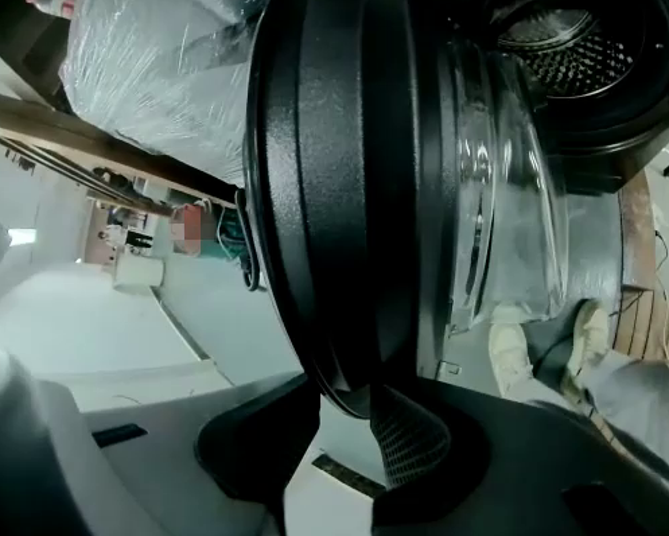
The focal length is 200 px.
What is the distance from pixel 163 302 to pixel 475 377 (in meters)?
3.303

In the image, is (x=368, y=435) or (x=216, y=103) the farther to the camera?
(x=368, y=435)

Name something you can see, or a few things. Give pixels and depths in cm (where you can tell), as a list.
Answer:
- pale shoe (509, 348): 43.2 cm
- glass bowl (506, 193)

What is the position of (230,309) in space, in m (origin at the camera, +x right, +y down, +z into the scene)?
(-0.716, 0.281, 1.323)

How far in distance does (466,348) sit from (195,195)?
5.146 feet

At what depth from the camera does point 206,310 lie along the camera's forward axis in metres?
1.544

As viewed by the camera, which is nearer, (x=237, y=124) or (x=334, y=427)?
(x=237, y=124)

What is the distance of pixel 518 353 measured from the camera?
408 millimetres

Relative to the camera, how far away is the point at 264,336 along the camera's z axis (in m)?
1.098

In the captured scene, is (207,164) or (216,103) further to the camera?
(207,164)

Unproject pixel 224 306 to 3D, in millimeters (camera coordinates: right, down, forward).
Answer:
(-800, 275, 1379)

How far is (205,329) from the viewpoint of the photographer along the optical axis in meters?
1.529

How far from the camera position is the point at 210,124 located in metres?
0.458

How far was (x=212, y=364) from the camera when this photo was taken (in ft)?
4.515

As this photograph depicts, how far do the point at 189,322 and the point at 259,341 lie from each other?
116.5cm

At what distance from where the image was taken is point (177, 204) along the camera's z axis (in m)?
1.254

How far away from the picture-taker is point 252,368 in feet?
3.726

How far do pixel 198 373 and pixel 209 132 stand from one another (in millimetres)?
1500
